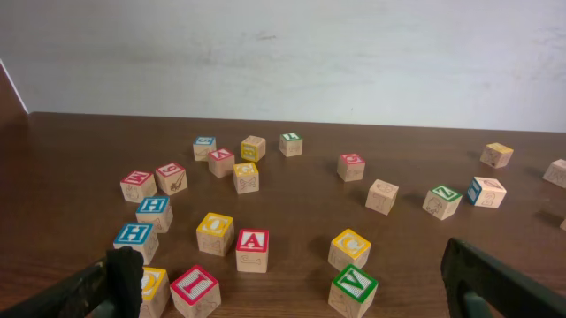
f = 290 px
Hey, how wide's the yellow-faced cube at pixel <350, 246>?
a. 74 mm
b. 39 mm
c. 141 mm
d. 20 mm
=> b.
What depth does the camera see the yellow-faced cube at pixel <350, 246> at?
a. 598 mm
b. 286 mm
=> b.
